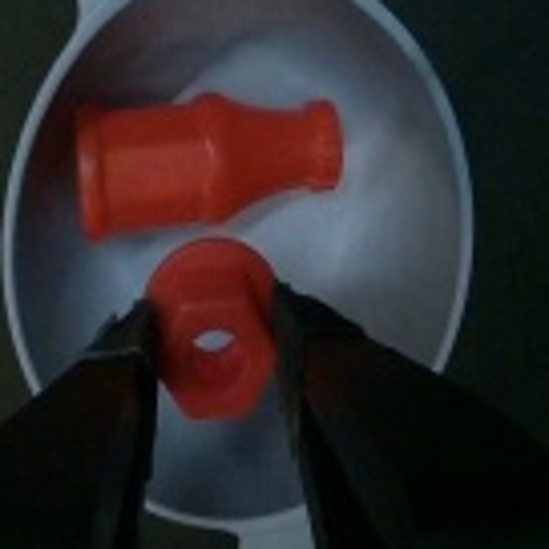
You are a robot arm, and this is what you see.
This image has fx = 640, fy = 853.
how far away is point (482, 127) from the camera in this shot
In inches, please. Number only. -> 9
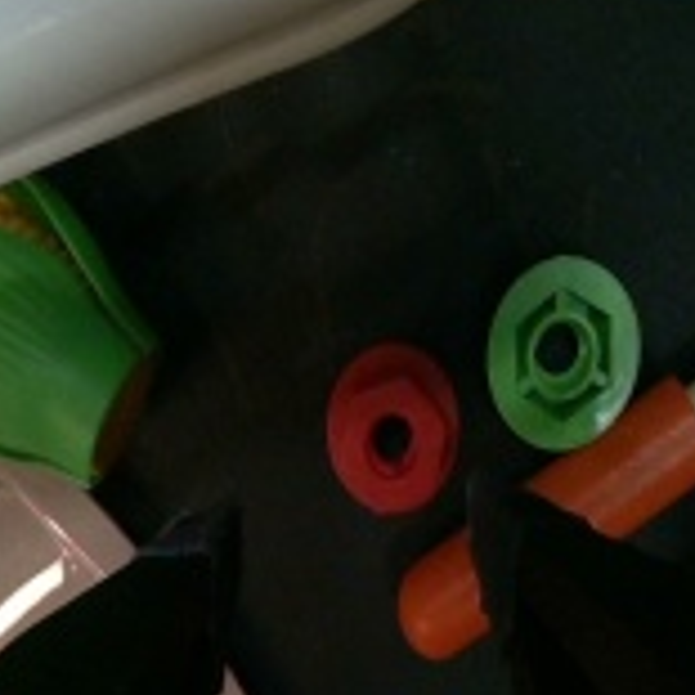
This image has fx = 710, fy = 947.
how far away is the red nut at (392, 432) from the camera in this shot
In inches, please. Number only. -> 7
